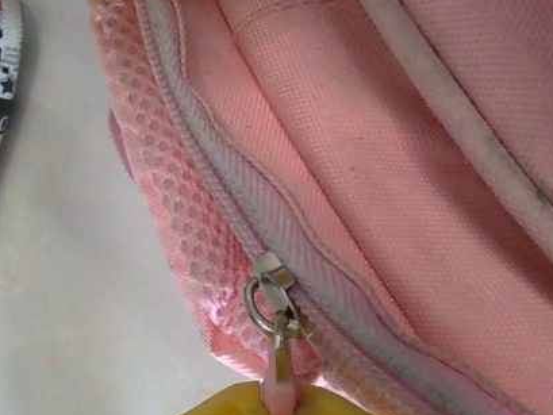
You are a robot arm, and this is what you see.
the spot at pixel column 338, row 381/the spot at pixel column 16, row 338 closer to camera: the spot at pixel column 338, row 381
depth at the spot at pixel column 31, row 379: 9.0 inches
the spot at pixel column 10, row 411 distance from lens: 9.3 inches
